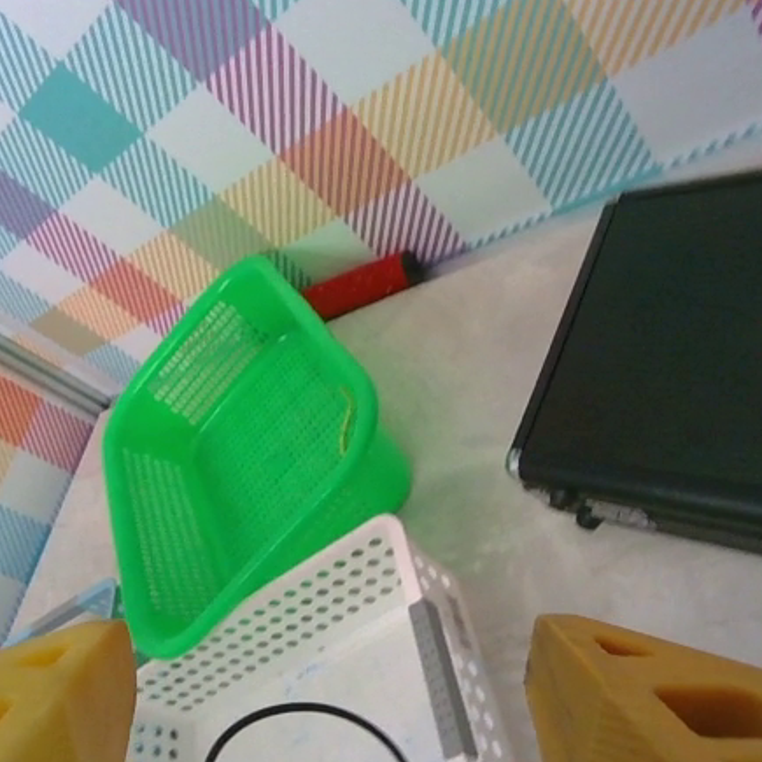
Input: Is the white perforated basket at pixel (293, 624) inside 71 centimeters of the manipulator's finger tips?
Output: yes
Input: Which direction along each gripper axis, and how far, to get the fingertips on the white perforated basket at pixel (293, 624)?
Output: left by 2.0 centimeters, down by 28.7 centimeters and forward by 29.7 centimeters
